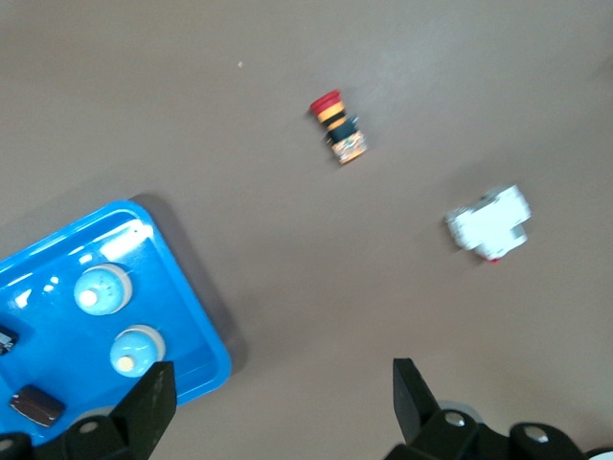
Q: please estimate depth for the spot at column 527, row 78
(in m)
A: 0.431 m.
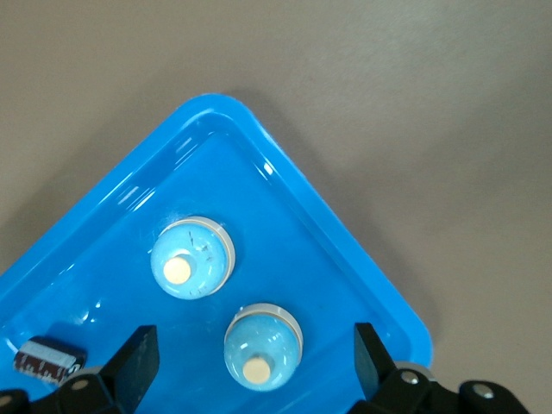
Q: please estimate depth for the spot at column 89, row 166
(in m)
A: 0.281 m.
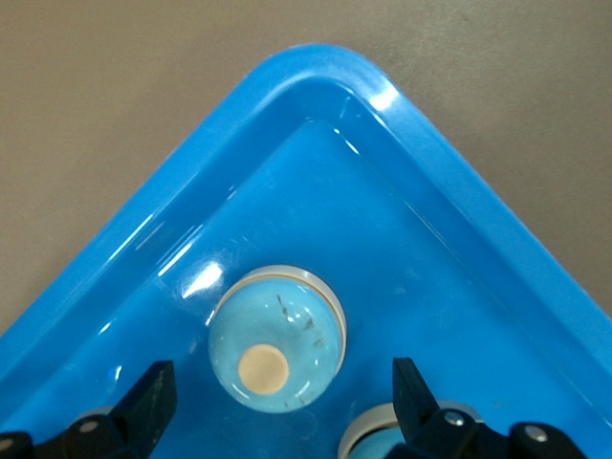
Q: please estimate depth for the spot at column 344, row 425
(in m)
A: 0.189 m.
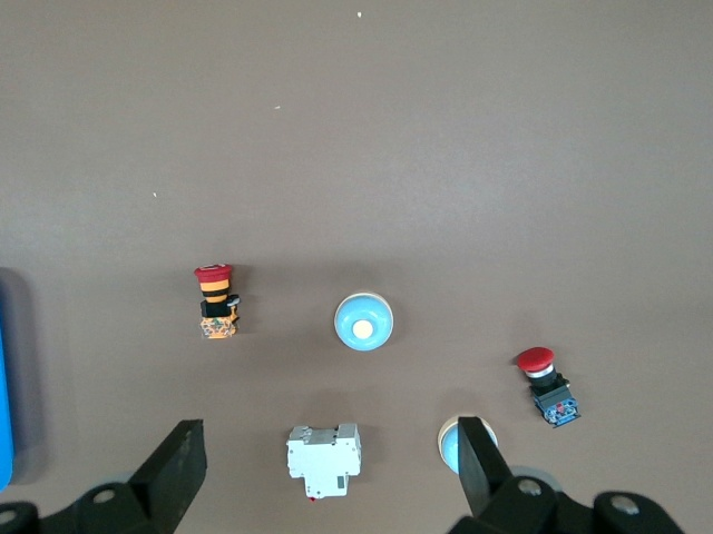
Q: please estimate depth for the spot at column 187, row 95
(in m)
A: 0.463 m.
